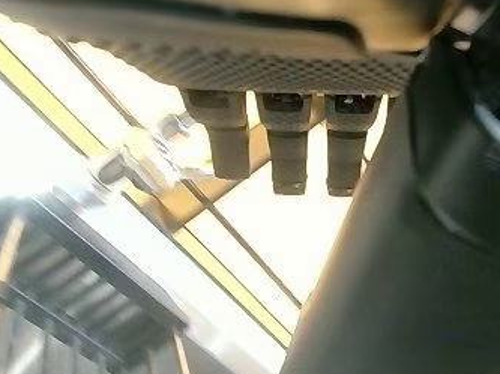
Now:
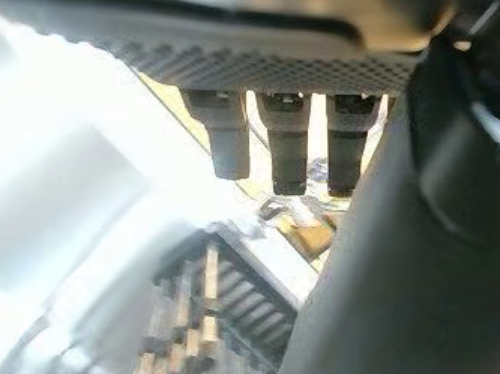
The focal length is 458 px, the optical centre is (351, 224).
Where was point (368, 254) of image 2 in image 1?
on the gripper
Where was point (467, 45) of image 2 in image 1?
on the gripper
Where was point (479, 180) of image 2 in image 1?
on the gripper
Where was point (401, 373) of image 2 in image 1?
on the gripper
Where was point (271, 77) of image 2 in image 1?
on the gripper
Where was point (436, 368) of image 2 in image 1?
on the gripper
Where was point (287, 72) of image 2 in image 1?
on the gripper
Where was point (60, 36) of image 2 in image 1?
on the gripper
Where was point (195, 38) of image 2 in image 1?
on the gripper
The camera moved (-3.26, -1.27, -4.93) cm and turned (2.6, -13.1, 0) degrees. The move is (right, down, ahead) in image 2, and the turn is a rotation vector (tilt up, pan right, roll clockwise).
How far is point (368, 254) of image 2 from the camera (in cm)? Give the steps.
Match in image 1: it moves with the camera, so can't triangulate
Depth ≈ 6.3 cm
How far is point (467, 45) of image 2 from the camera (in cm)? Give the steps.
Match in image 1: it moves with the camera, so can't triangulate
Depth ≈ 5.4 cm
